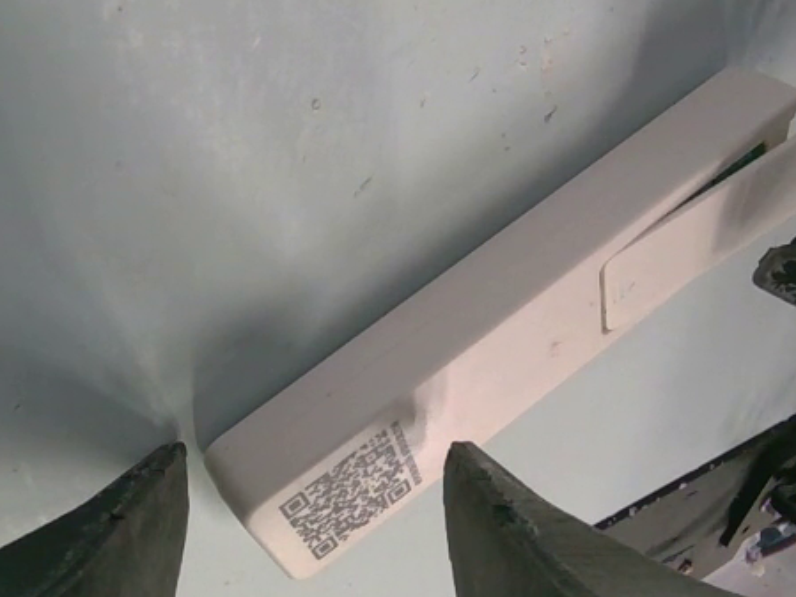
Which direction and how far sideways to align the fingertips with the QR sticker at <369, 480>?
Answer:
Right 1.1 cm.
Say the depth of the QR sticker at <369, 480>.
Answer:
15.3 cm.
